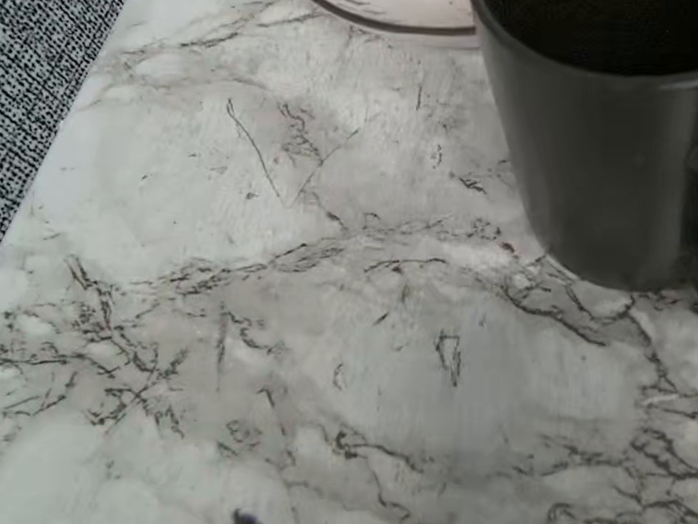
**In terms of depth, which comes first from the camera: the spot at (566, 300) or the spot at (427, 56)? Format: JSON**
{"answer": "spot at (566, 300)"}

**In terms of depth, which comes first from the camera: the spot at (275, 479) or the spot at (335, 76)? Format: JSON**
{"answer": "spot at (275, 479)"}

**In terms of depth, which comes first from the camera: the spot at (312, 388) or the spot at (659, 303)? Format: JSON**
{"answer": "spot at (659, 303)"}

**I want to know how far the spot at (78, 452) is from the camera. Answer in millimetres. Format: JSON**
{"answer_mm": 238}

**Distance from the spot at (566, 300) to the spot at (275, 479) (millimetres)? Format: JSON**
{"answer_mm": 104}

